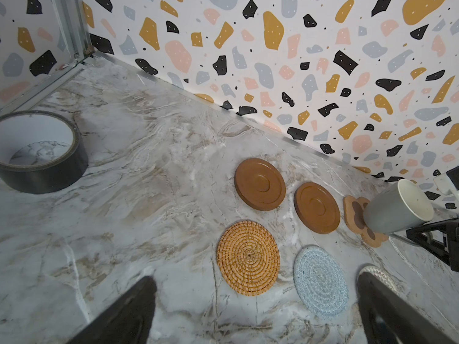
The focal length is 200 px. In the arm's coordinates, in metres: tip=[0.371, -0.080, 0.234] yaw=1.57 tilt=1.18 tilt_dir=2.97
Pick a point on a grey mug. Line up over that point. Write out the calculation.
Grey mug: at (390, 210)
Going straight down, the gripper lands at: (183, 327)
Error right in the picture: about 0.336 m
Error up in the picture: about 0.168 m
Picture right, in the arm's axes = (cos(yaw), sin(yaw)) = (cos(1.57), sin(1.57)) = (0.001, 1.000)
Picture up, in the arm's axes = (-sin(yaw), cos(yaw)) = (-1.000, 0.001)
Move = error right * picture right + error up * picture up = 0.336 * (0.001, 1.000) + 0.168 * (-1.000, 0.001) = (-0.168, 0.336) m
Goal = tip + move = (0.371, -0.080) + (-0.168, 0.336) = (0.203, 0.256) m
Length of the move = sqrt((-0.168)^2 + 0.336^2) = 0.376 m
Lined up already (within 0.02 m)? 0.376 >= 0.02, so no
